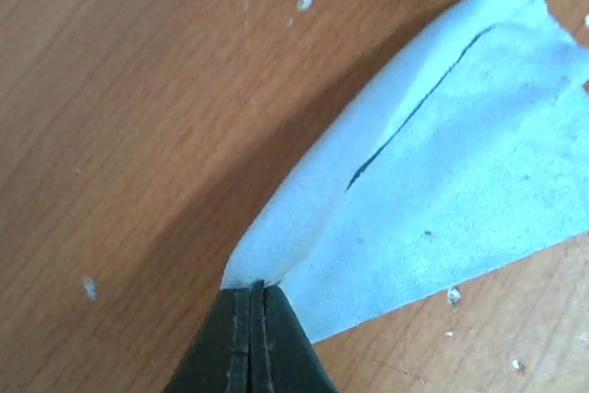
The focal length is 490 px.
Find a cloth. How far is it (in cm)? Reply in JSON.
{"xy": [474, 157], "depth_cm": 13.0}
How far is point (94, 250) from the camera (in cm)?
13.9
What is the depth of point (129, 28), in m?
0.15
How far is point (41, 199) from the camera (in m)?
0.14
